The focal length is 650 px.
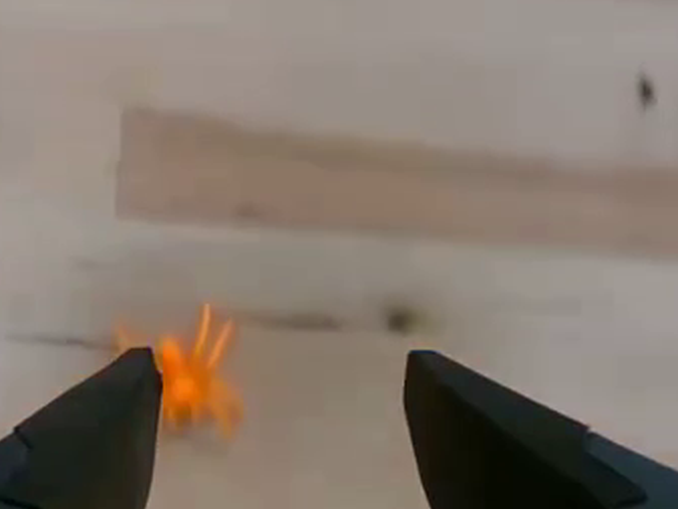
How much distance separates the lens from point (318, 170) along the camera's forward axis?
0.14 meters

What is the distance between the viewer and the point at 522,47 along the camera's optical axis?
0.15 metres

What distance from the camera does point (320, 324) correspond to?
14.2 centimetres

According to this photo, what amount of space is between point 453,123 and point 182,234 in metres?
0.06

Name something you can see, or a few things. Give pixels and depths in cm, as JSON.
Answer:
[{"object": "small orange trinket", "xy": [194, 371], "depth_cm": 13.7}]

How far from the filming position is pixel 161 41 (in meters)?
0.14

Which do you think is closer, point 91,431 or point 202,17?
point 91,431

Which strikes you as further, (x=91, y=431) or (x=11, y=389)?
(x=11, y=389)

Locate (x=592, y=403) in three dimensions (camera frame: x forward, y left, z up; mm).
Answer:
(151, -54, -32)

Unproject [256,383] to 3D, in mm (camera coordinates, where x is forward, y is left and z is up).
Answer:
(140, 18, -28)

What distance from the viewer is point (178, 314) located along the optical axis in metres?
0.14

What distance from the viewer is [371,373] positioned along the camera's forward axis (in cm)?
14.4

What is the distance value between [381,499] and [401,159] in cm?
7.4

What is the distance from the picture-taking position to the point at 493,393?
0.298ft

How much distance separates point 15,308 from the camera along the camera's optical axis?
132 millimetres

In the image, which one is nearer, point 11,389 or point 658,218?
point 11,389

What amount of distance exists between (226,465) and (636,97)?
119mm
